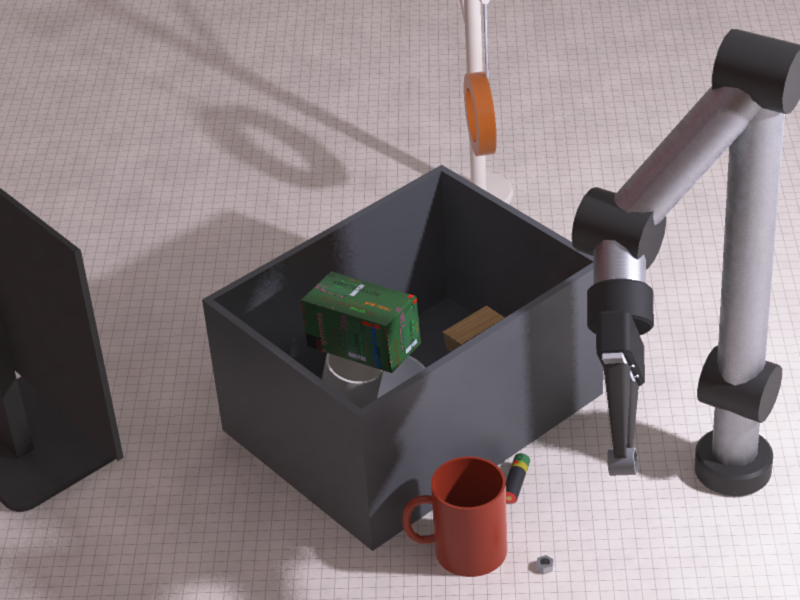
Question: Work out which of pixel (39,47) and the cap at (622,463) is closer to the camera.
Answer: cap at (622,463)

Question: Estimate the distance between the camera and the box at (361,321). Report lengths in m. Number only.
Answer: 2.25

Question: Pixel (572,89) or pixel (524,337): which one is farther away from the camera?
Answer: pixel (572,89)

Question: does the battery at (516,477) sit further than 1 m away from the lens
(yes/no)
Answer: Yes

